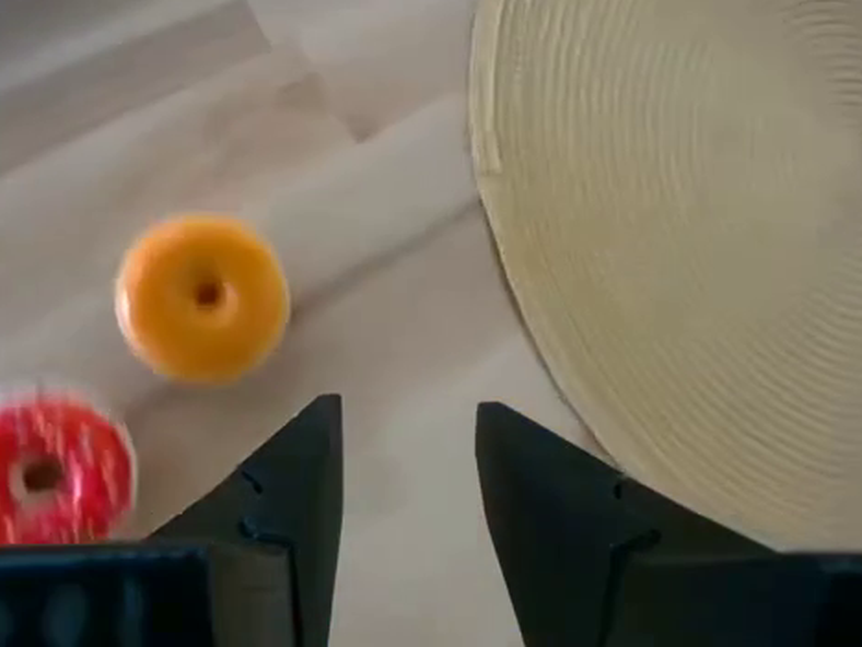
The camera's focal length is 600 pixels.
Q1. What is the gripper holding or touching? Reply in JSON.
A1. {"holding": null, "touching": null}

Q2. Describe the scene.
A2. A dark two-fingered gripper is open above a light wooden surface. An orange donut and a red donut with pale streaks are on the left, the red one partly out of view. A large, round, ridged mat in pale yellow fills much of the right side.

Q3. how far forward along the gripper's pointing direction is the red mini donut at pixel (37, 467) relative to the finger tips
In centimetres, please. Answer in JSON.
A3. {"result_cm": 3.5}

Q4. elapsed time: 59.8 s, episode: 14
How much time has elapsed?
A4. The elapsed time is 59.8 s.

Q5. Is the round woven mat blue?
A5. No, it's pale yellow.

